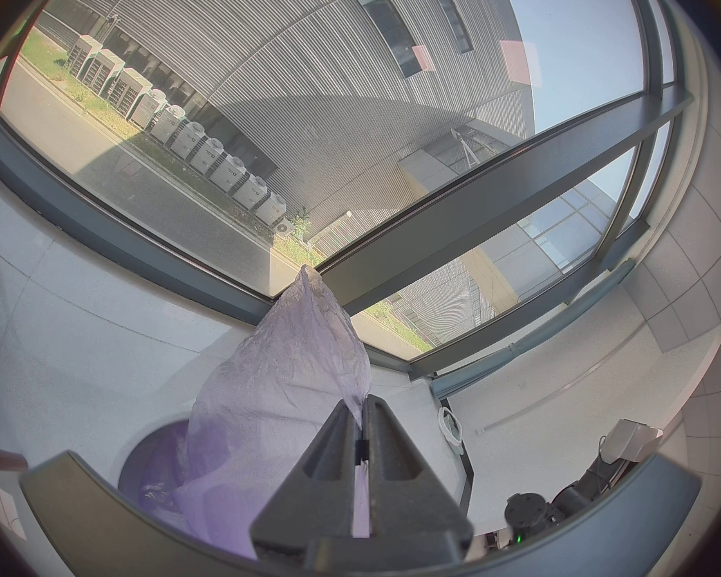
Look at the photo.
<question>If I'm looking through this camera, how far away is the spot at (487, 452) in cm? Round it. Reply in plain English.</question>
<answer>Close to 178cm.</answer>
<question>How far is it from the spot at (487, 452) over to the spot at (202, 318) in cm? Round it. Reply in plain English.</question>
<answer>About 285cm, straight-line.</answer>
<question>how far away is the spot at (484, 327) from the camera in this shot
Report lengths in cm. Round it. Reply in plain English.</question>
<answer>Looks like 156cm.</answer>
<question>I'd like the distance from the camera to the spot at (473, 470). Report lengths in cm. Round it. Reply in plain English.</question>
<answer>Maybe 174cm.</answer>
